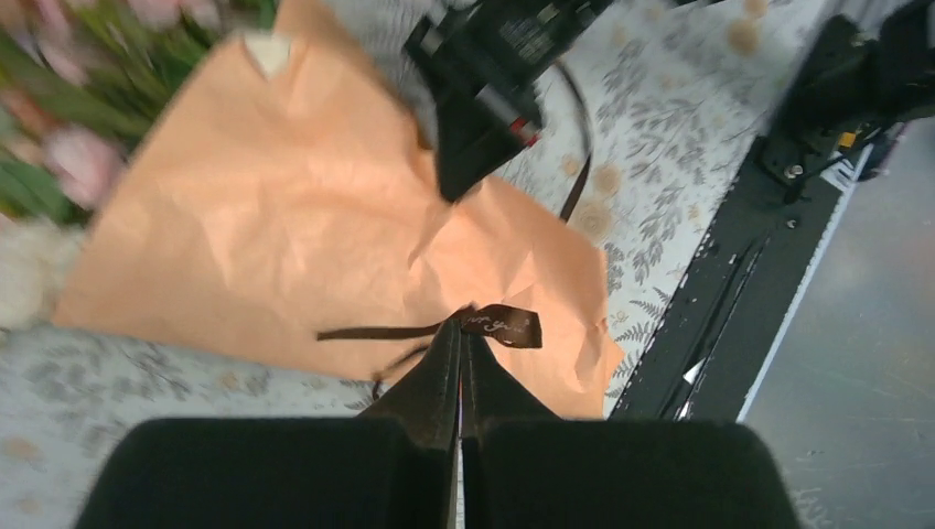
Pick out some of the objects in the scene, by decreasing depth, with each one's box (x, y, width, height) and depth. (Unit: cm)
orange wrapping paper: [54, 0, 569, 418]; 33.2 cm
pink flower bouquet: [0, 0, 276, 225]; 29.4 cm

